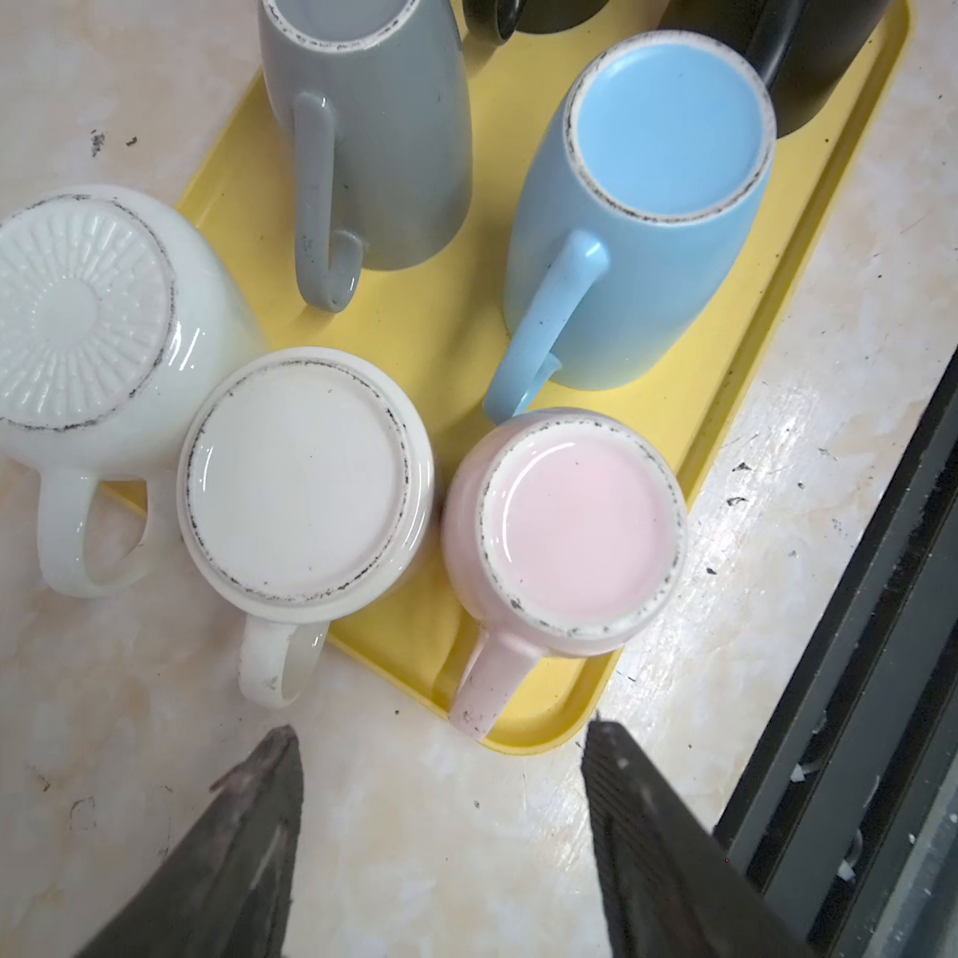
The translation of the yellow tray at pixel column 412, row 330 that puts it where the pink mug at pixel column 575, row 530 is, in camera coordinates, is 1.8 inches right, 2.9 inches down and 4.7 inches back.
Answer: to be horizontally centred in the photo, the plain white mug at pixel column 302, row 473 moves right.
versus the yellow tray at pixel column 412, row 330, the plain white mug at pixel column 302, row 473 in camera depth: closer
